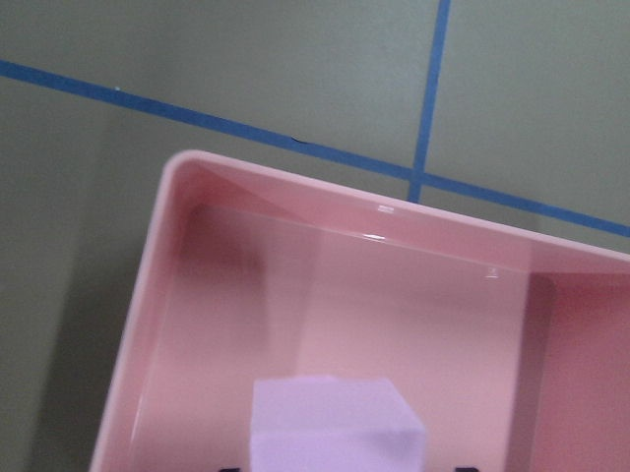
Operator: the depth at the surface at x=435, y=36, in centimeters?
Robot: I'd estimate 36.9cm.
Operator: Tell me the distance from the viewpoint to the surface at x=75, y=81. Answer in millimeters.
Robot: It's 302mm away.
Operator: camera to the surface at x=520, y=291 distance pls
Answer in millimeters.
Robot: I'd estimate 369mm.
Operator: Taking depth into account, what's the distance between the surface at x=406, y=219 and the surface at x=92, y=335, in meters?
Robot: approx 0.212m
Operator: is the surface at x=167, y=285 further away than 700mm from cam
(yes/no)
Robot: No
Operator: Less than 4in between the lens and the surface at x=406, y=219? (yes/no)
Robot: No
